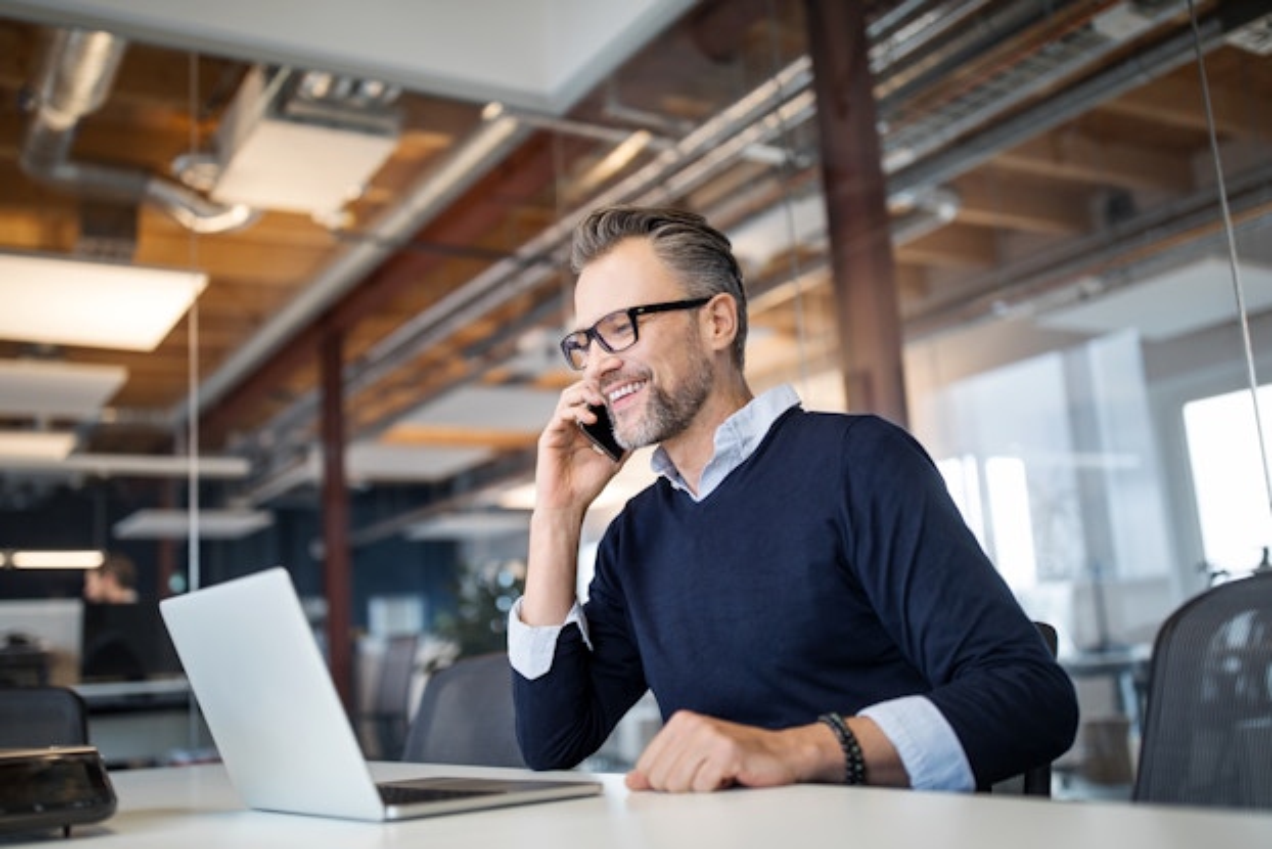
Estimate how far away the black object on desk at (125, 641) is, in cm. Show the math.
Opposite edges: (81, 666), (181, 666)
Real size ≈ 35.0 cm
Size in the image = 181 − 81 = 100 px
Focal length ≈ 1280 px
Distance = focal length × real size ÷ size in the image = 1280 × 35.0 ÷ 100 = 448.0 cm
